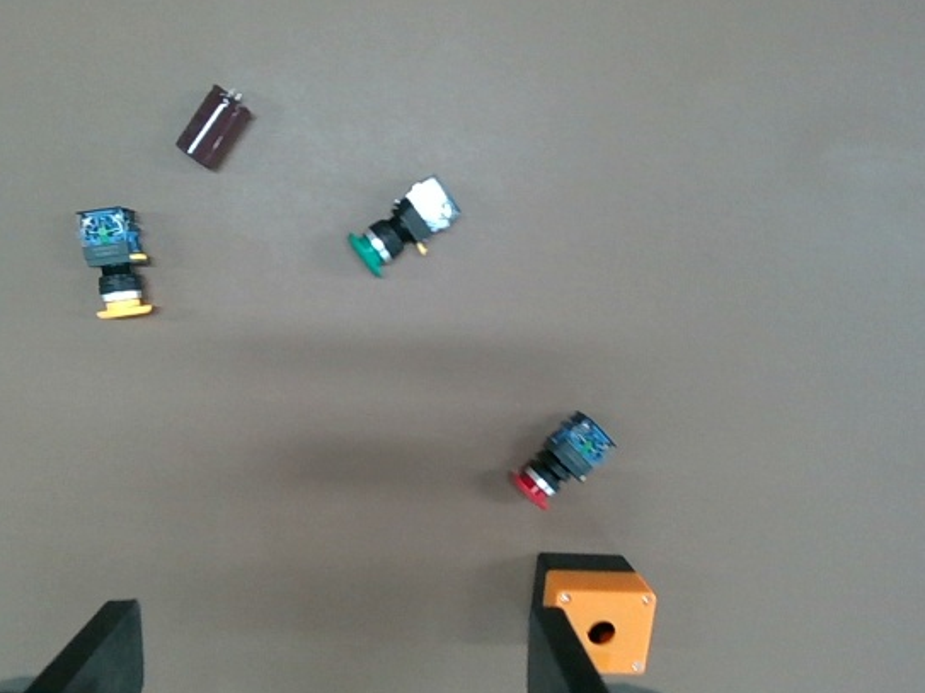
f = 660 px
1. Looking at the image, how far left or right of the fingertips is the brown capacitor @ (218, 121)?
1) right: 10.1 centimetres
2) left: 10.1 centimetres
2)
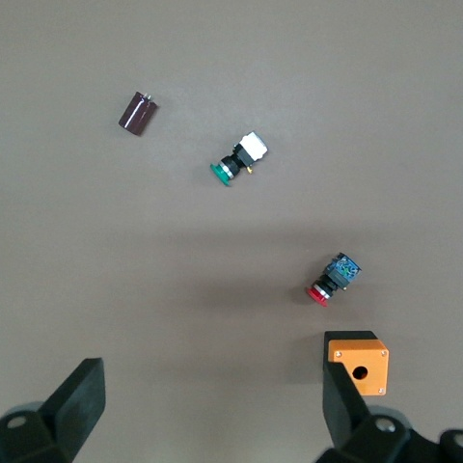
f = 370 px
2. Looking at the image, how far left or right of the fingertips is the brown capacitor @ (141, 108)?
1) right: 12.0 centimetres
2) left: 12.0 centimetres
2)
